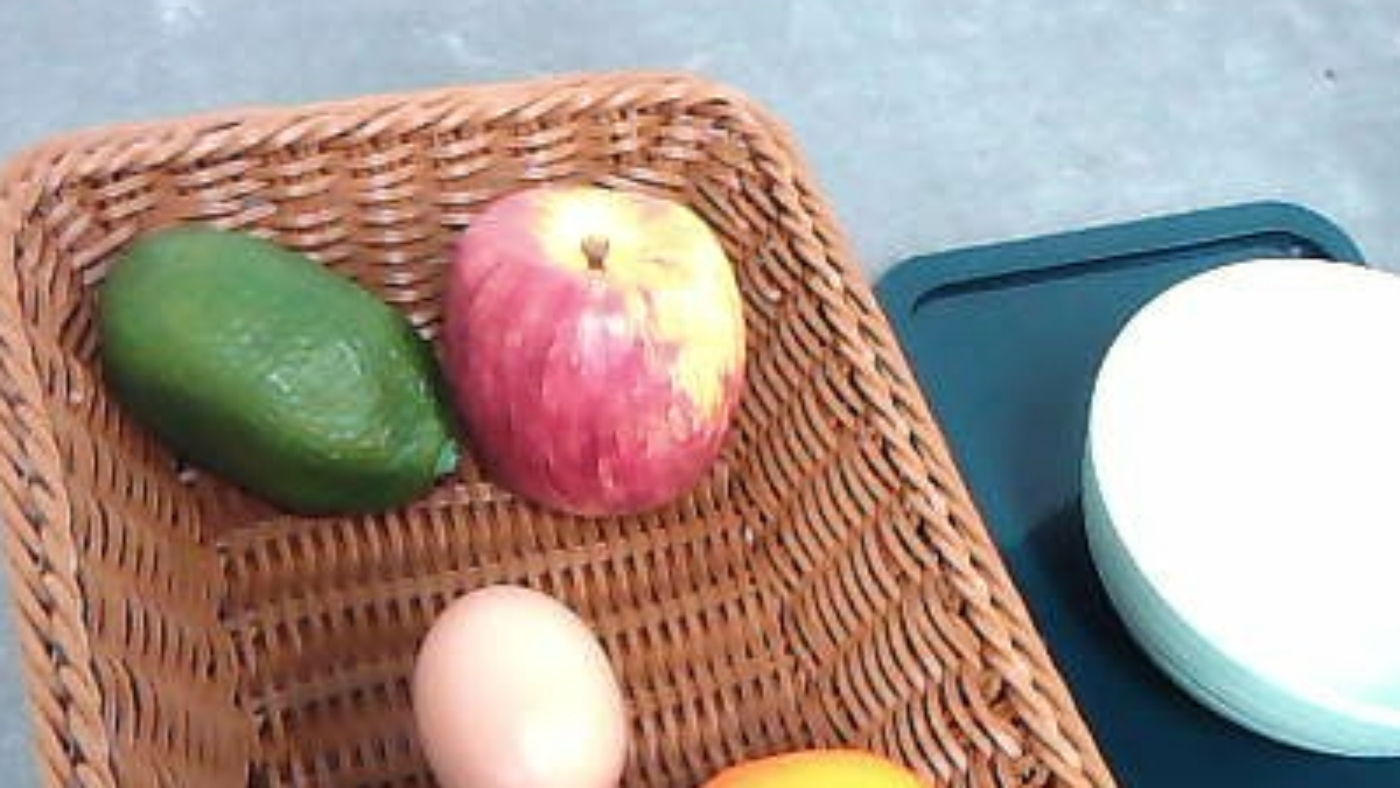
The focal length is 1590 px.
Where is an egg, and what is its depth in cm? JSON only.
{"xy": [523, 712], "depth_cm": 32.8}
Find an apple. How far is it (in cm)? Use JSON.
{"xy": [600, 344], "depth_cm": 34.6}
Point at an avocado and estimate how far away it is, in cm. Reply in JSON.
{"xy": [278, 369], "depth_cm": 34.9}
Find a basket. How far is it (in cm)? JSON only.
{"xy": [68, 593], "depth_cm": 31.1}
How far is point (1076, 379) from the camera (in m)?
0.47
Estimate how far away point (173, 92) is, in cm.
46.8
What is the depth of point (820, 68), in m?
0.52
